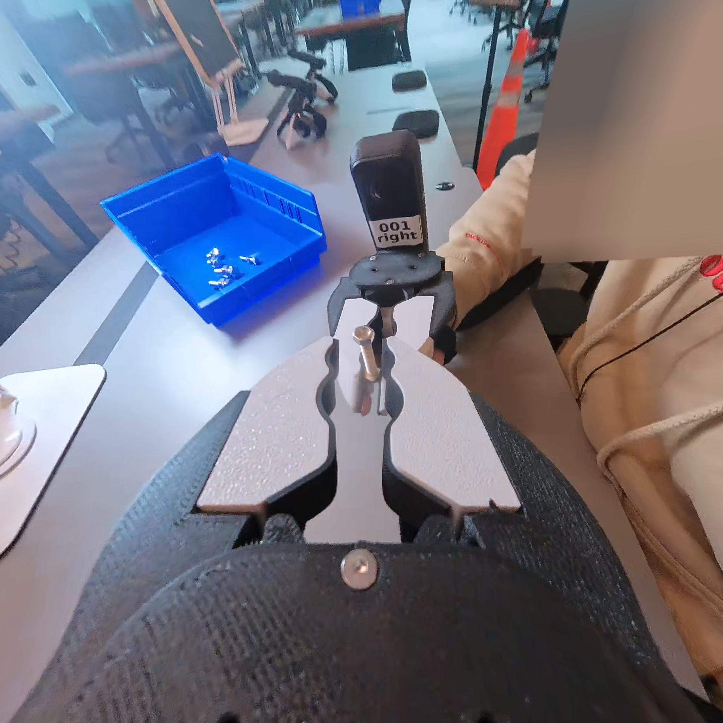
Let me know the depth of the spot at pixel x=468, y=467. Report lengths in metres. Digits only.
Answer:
0.071
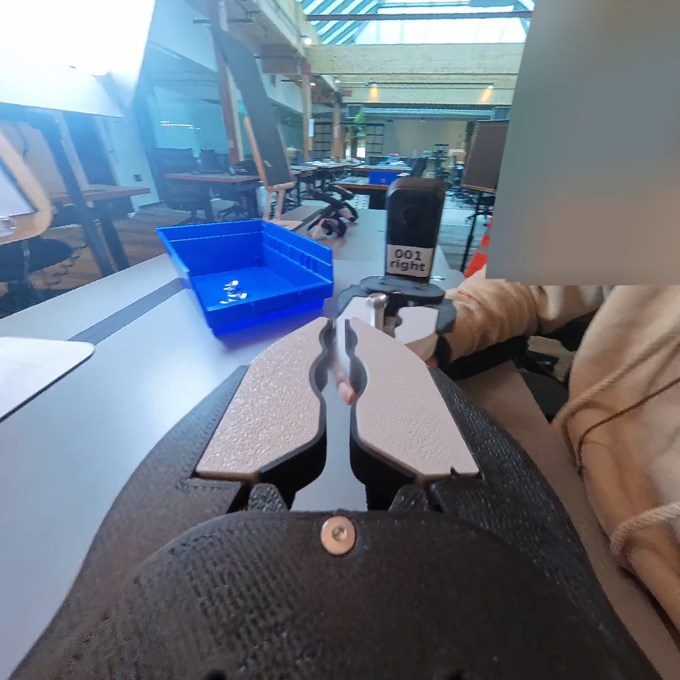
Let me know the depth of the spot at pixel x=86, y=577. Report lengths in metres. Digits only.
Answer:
0.048
